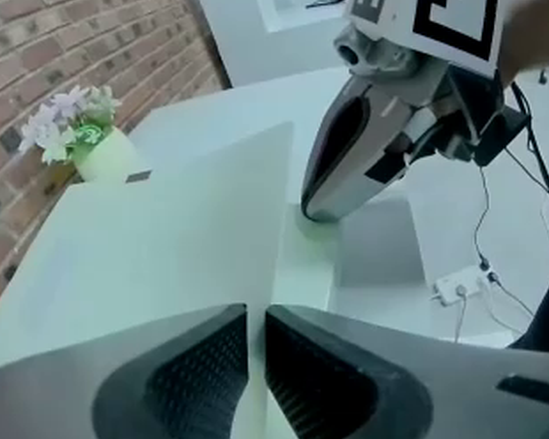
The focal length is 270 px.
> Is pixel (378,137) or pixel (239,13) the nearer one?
Pixel (378,137)
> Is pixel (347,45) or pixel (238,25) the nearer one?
Pixel (347,45)
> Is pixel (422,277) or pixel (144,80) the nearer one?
Pixel (422,277)
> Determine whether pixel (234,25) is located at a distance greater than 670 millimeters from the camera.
Yes
